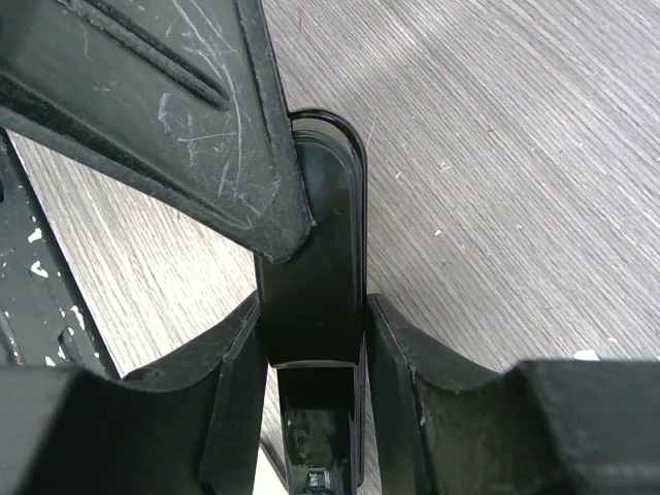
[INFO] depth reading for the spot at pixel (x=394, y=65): 21.3 cm.
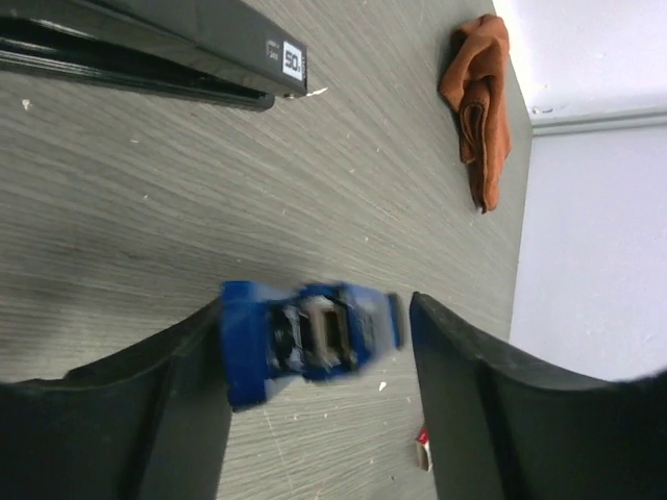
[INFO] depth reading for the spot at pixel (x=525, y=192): 81.8 cm.
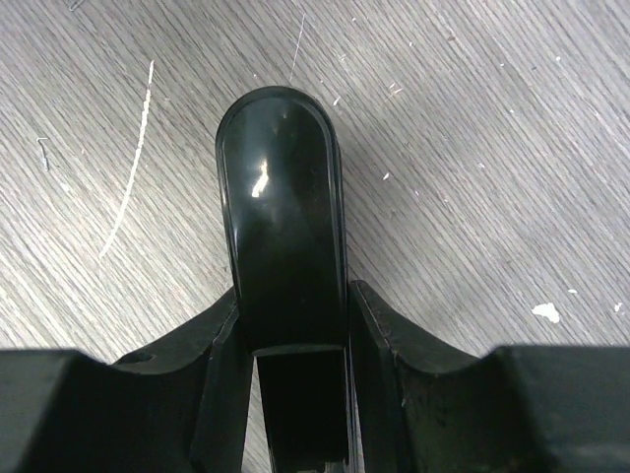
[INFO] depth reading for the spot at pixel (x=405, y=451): 6.7 cm.
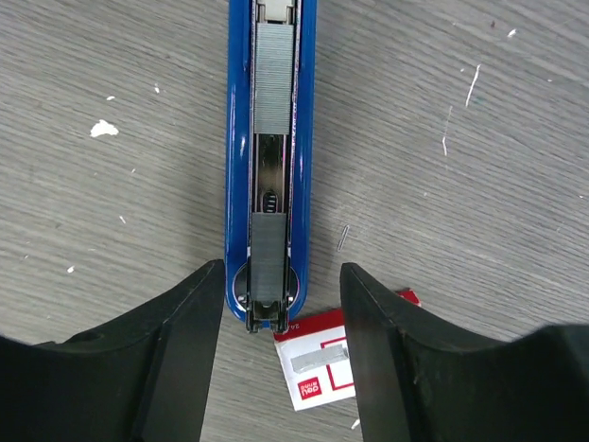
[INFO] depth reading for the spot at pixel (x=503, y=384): 4.3 cm.
